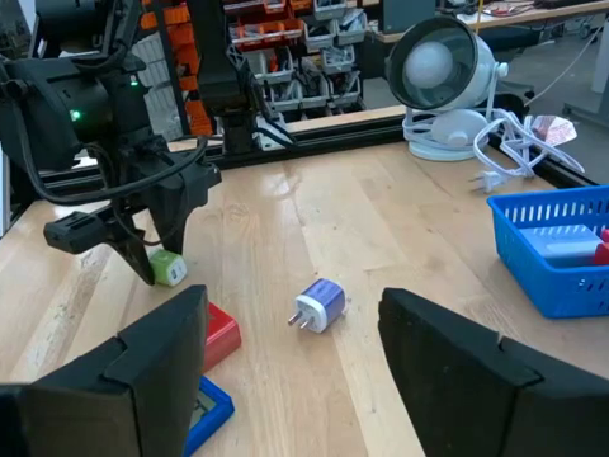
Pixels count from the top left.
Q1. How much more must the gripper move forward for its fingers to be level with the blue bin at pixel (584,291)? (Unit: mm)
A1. 162mm

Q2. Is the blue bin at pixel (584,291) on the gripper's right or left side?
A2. right

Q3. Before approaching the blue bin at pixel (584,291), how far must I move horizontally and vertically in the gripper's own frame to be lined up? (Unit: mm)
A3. right: 228mm / down: 89mm

